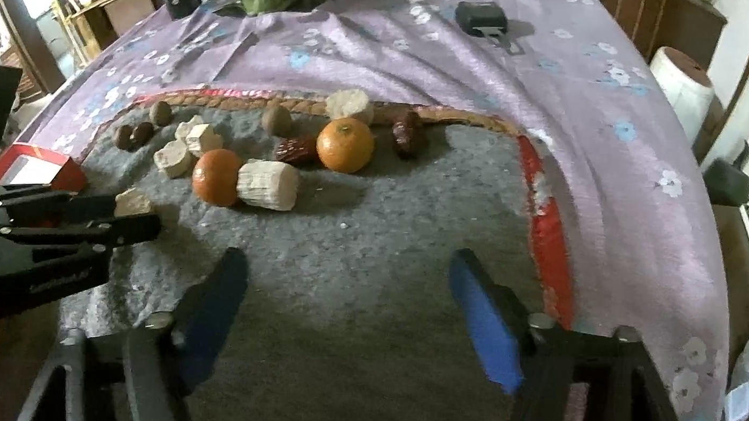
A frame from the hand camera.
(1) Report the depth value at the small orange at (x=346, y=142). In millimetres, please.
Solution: The camera is 185 millimetres from the small orange at (x=346, y=142).
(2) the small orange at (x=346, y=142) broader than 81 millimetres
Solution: no
